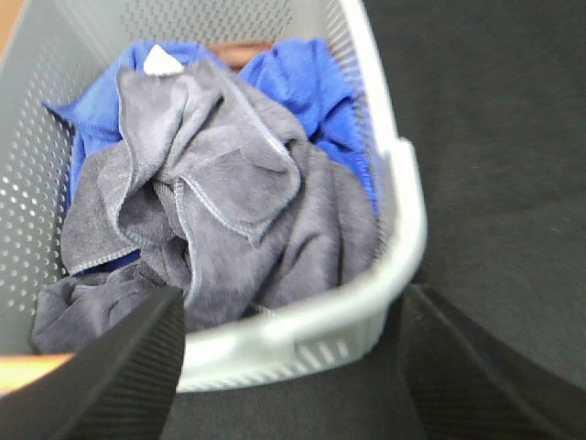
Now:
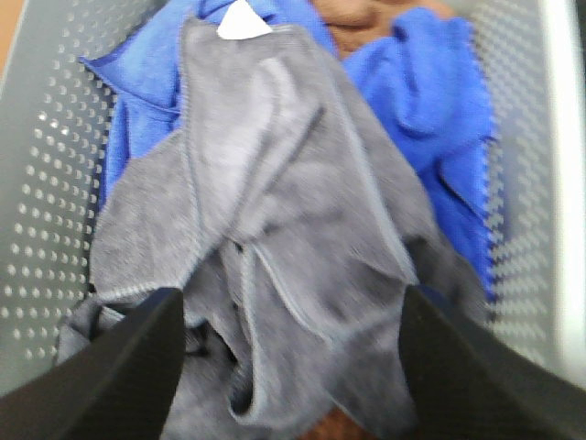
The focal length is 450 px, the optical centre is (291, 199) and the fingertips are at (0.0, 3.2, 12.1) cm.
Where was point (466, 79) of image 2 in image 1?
[327, 69]
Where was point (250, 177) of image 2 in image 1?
[173, 139]
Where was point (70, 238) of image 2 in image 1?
[42, 243]
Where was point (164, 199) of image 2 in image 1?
[111, 167]
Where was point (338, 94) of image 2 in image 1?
[232, 84]
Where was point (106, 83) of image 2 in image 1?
[66, 121]
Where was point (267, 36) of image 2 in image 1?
[180, 68]
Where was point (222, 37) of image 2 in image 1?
[147, 73]
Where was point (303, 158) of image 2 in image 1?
[212, 125]
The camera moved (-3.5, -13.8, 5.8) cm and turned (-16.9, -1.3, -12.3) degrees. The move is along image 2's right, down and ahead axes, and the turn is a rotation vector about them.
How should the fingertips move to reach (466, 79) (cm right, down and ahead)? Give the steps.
Same point in image 1: (327, 69)
Lens distortion: small
Without the rotation = (327, 69) rotated by (16.9, 1.3, 12.3) degrees = (390, -79)
Disparity in y = -79 - 79 = -158 px
Pixels from centre = -79 - 199 = -278 px
Depth = (focal length · move down - pixels from centre · move ahead) / disparity = (450 · (-13.8) - (-278) · 5.8) / (-158) = (-6210 - (-1612.4)) / (-158) = -4597.6 / (-158) = 29.1 cm
Right of the camera = (x - centre x) · depth / focal length = (466 - 291) · 29.1 / 450 = 11.3 cm
Down from the camera = (y - centre y) · depth / focal length = (79 - 199) · 29.1 / 450 = -7.8 cm
From the fingertips = (right, down, depth) - fingertips = (11.3, -7.8, 29.1) - (0.0, 3.2, 12.1) = (11.3, -11.0, 17.0) cm
Would the fingertips close on that exact spot? no
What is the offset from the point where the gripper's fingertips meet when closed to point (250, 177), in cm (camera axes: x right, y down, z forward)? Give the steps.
Same point in image 1: (173, 139)
Lens distortion: small
Without the rotation = (173, 139) rotated by (16.9, 1.3, 12.3) degrees = (205, -30)
Disparity in y = -30 - 177 = -207 px
Pixels from centre = -30 - 199 = -229 px
Depth = (focal length · move down - pixels from centre · move ahead) / disparity = (450 · (-13.8) - (-229) · 5.8) / (-207) = (-6210 - (-1328.2)) / (-207) = -4881.8 / (-207) = 23.6 cm
Right of the camera = (x - centre x) · depth / focal length = (250 - 291) · 23.6 / 450 = -2.2 cm
Down from the camera = (y - centre y) · depth / focal length = (177 - 199) · 23.6 / 450 = -1.2 cm
From the fingertips = (right, down, depth) - fingertips = (-2.2, -1.2, 23.6) - (0.0, 3.2, 12.1) = (-2.2, -4.4, 11.5) cm
Would the fingertips close on that exact spot? no
